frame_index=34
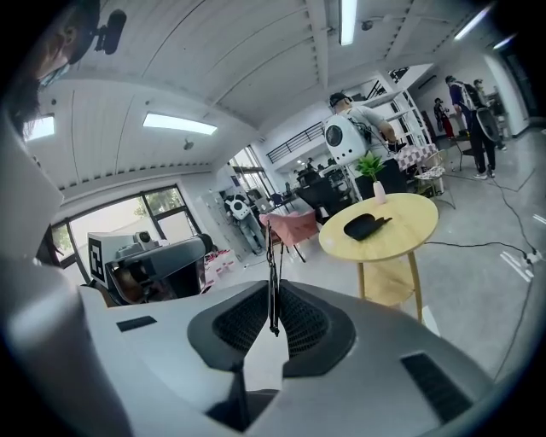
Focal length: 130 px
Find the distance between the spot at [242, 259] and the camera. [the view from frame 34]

about 3.02 m

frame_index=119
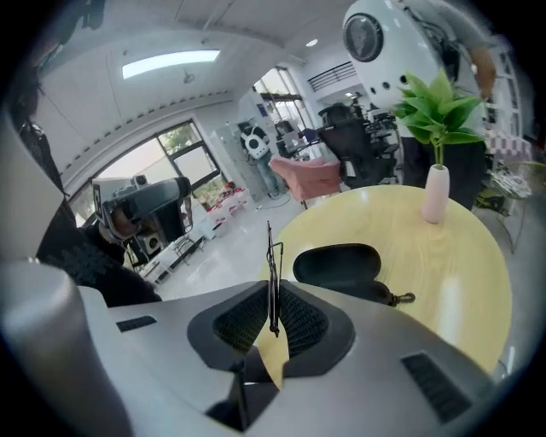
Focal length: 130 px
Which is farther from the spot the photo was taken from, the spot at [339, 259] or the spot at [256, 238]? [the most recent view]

the spot at [256, 238]

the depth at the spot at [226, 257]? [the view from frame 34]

about 2.72 m

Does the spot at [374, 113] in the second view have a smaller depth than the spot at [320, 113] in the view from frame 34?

yes

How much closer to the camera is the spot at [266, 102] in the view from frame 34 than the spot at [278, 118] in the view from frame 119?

1.70 m

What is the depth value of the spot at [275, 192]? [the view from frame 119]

about 2.80 m

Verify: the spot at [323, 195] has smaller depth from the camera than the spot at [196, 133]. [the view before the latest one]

yes

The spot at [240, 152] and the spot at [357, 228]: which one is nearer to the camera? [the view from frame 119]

the spot at [357, 228]

